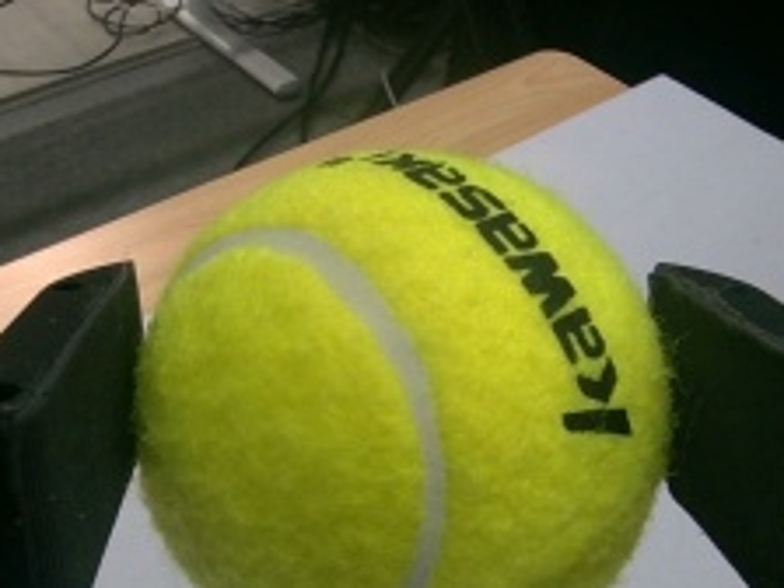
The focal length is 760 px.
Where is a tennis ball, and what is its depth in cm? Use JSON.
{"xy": [400, 372], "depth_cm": 6.3}
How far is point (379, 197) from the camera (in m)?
0.070
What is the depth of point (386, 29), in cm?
202.6
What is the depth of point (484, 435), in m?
0.063
